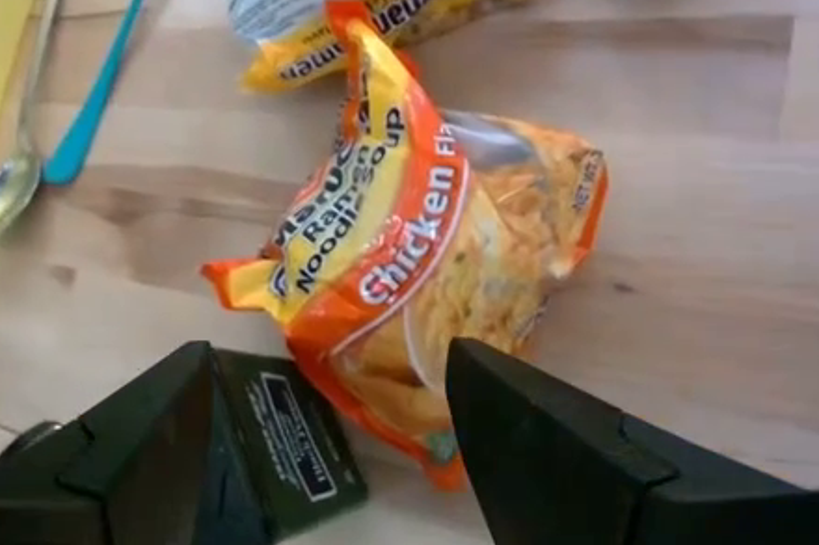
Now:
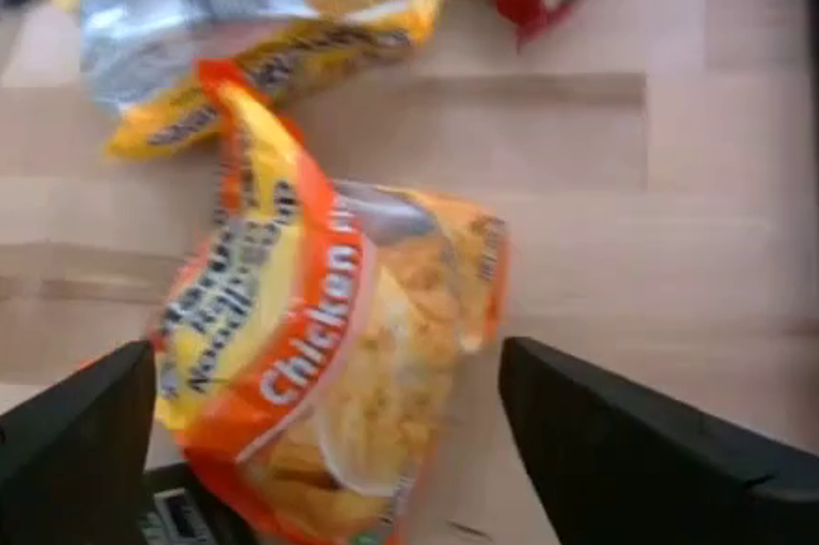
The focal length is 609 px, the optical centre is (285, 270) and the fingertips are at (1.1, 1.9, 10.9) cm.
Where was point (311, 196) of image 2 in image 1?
[418, 122]
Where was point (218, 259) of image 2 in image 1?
[333, 180]
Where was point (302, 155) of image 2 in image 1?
[413, 86]
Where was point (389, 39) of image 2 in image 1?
out of view
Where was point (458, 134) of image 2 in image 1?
[581, 76]
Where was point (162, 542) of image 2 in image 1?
[262, 413]
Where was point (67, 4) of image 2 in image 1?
out of view
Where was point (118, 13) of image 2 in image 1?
out of view
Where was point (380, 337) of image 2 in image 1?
[470, 252]
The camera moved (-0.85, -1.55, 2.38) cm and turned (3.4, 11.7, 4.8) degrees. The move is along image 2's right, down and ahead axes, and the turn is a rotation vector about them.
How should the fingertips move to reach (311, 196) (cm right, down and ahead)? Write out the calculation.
Same point in image 1: (418, 122)
Lens distortion: small
Without the rotation = (418, 122) rotated by (-3.4, -11.7, -4.8) degrees = (280, 157)
Disparity in y = 157 - 196 = -39 px
Pixels from centre = 157 - 270 = -113 px
Depth = (focal length × move down - pixels from centre × move ahead) / disparity = (609 × (-1.55) - (-113) × 2.38) / (-39) = (-943.95 - (-268.94)) / (-39) = -675.01 / (-39) = 17.3 cm
Right of the camera = (x - centre x) × depth / focal length = (311 - 285) × 17.3 / 609 = 0.7 cm
Down from the camera = (y - centre y) × depth / focal length = (196 - 270) × 17.3 / 609 = -2.1 cm
Offset = (right, down, depth) - fingertips = (0.7, -2.1, 17.3) - (1.1, 1.9, 10.9) = (-0.4, -4.0, 6.4) cm
Between the fingers? no
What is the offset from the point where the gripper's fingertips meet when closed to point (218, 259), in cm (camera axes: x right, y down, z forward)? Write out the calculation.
Same point in image 1: (333, 180)
Lens distortion: small
Without the rotation = (333, 180) rotated by (-3.4, -11.7, -4.8) degrees = (202, 218)
Disparity in y = 218 - 259 = -41 px
Pixels from centre = 218 - 270 = -52 px
Depth = (focal length × move down - pixels from centre × move ahead) / disparity = (609 × (-1.55) - (-52) × 2.38) / (-41) = (-943.95 - (-123.76)) / (-41) = -820.19 / (-41) = 20.0 cm
Right of the camera = (x - centre x) × depth / focal length = (218 - 285) × 20.0 / 609 = -2.2 cm
Down from the camera = (y - centre y) × depth / focal length = (259 - 270) × 20.0 / 609 = -0.4 cm
Offset = (right, down, depth) - fingertips = (-2.2, -0.4, 20.0) - (1.1, 1.9, 10.9) = (-3.3, -2.3, 9.1) cm
Between the fingers? no
